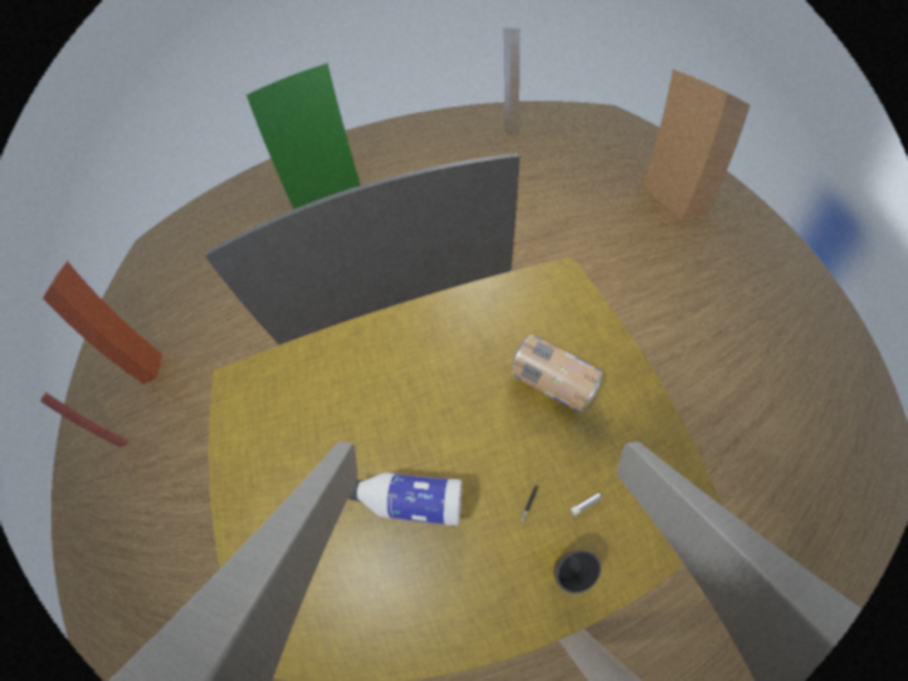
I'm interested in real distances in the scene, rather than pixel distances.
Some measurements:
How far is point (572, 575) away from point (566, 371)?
~27.5 cm.
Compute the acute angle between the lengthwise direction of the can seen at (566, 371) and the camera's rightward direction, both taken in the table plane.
~35°.
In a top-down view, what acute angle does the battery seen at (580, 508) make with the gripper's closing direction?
~23°.
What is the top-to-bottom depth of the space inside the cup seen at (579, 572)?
~4.8 cm.
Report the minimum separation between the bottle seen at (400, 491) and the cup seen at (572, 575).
~12.8 cm.
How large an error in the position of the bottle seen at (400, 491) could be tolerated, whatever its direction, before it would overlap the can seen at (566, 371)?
~16.2 cm.
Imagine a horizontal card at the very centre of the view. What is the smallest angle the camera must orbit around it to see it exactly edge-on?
~57°.
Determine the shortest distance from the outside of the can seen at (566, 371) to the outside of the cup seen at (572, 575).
~18.4 cm.
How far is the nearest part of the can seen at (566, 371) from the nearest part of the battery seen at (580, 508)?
~11.7 cm.
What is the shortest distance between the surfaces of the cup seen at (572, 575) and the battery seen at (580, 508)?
~5.0 cm.
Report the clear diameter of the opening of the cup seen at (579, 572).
~5.0 cm.
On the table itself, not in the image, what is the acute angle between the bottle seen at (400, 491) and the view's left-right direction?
~4°.
